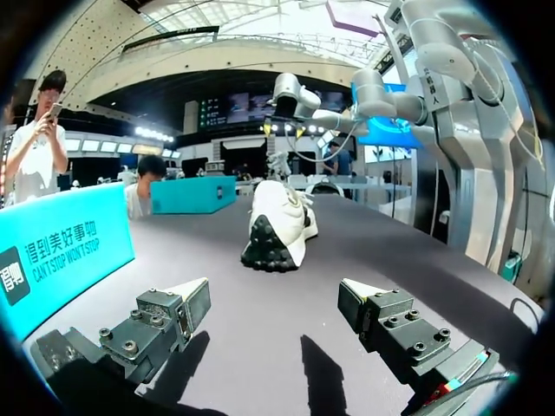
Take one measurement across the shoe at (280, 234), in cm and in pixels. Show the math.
Physical size ≈ 13.1 cm
Edge pixels: (273, 271), (291, 187)
Apparent size = √((291 - 273)² + (271 - 187)²) = 86 px
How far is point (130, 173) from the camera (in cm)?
445.5
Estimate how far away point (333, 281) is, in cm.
21.7
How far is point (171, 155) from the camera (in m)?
5.49
